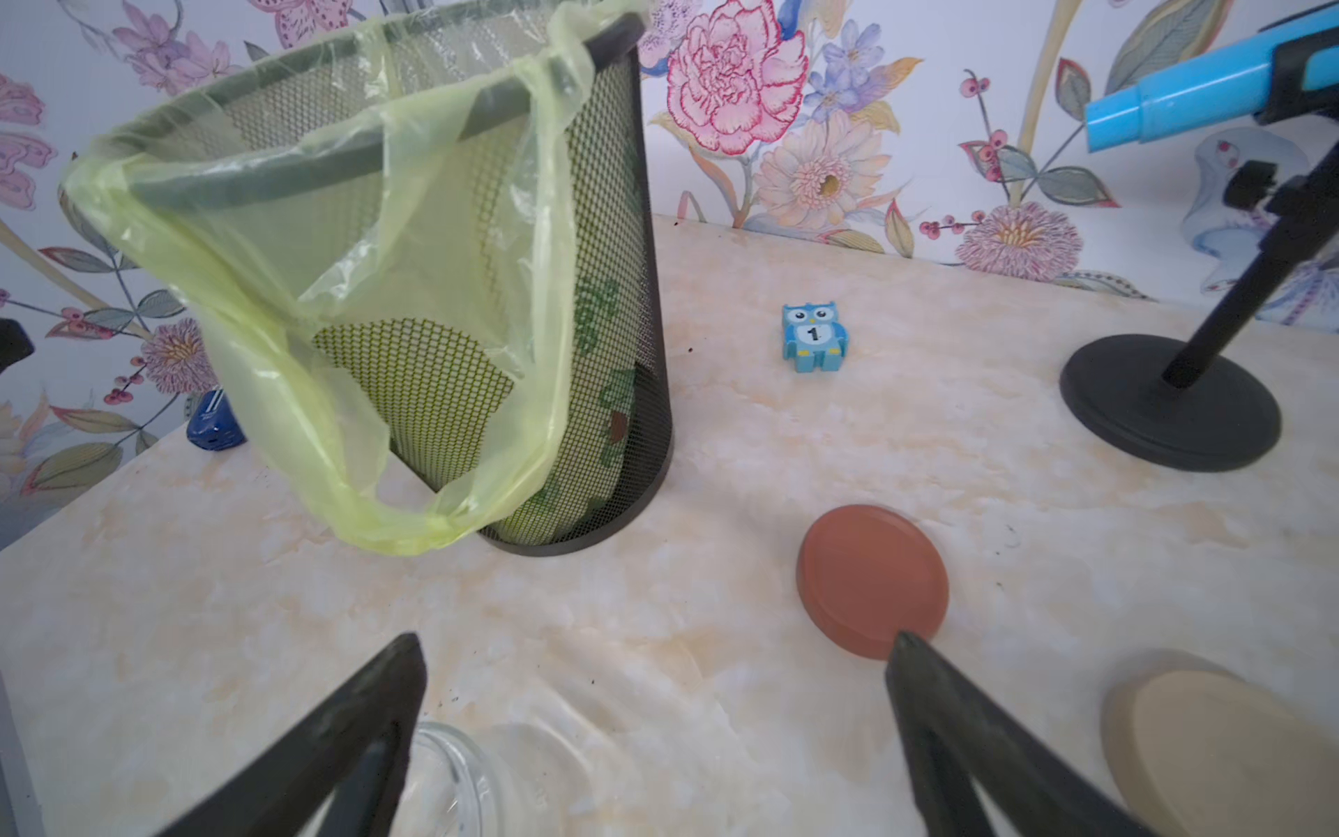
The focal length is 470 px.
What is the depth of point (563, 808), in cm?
24.4
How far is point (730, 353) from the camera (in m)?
0.444
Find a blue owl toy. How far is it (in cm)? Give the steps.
Pixel: (811, 329)
Opposite edges: (783, 339), (847, 336)
Span in pixels = sqrt((847 - 783)^2 + (339 - 336)^2) = 64 px
True span ≈ 5.5 cm
Distance = focal length * true span / span in pixels = 470 * 5.5 / 64 = 40.4 cm
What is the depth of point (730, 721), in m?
0.256
